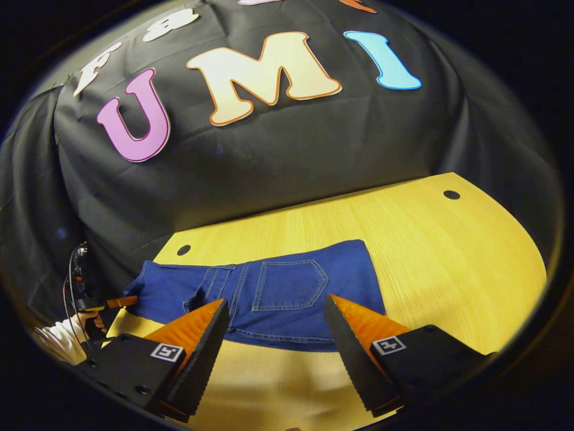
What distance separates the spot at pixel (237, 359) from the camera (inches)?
I'd estimate 9.0 inches.

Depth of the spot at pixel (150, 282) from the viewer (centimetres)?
40.4 centimetres or so.

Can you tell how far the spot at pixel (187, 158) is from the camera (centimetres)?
The spot at pixel (187, 158) sits about 49.2 centimetres away.

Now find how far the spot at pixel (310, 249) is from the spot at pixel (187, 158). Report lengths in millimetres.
Approximately 453 millimetres.

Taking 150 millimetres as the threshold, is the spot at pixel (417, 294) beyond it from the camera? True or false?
true

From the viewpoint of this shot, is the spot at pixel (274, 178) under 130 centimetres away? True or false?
true

